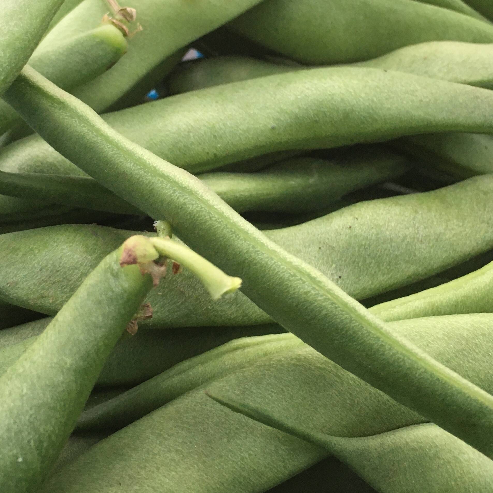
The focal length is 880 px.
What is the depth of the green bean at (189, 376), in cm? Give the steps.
Edge pixels: (77, 429), (285, 334)
True size ≈ 3.9 cm
Size in the image = sqrt((285 - 77)^2 + (429 - 334)^2) = 229 px
Distance = focal length * true size / size in the image = 880 * 3.9 / 229 = 15.0 cm
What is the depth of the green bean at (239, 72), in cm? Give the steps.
Edge pixels: (166, 92), (301, 65)
True size ≈ 3.1 cm
Size in the image = sqrt((301 - 166)^2 + (92 - 65)^2) = 138 px
Distance = focal length * true size / size in the image = 880 * 3.1 / 138 = 19.8 cm
